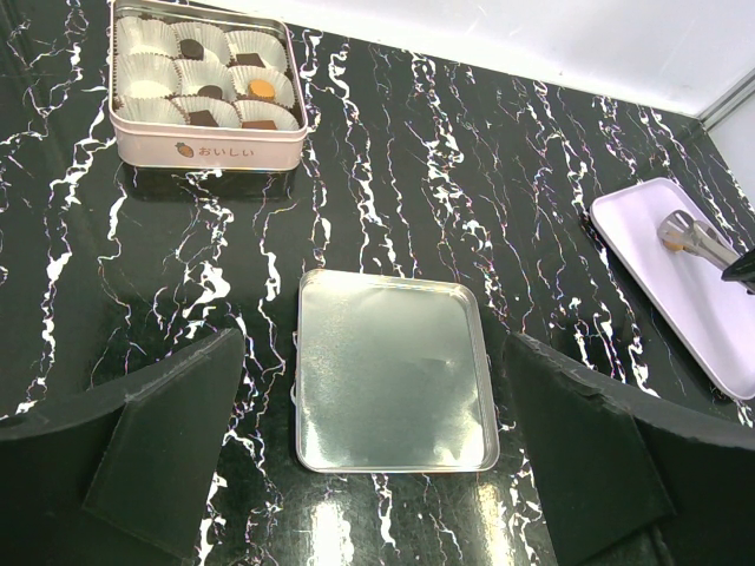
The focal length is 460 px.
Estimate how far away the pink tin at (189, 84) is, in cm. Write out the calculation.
Real span ≈ 18.7 cm
Edges: (110, 82), (300, 87)
Span in the image = √((300 − 110)² + (87 − 82)²) = 190 px
Distance from the camera = focal length × real span / span in the image = 460 × 18.7 / 190 = 45.3 cm
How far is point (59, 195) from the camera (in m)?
0.410
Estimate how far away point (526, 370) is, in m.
0.130
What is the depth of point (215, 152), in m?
0.456
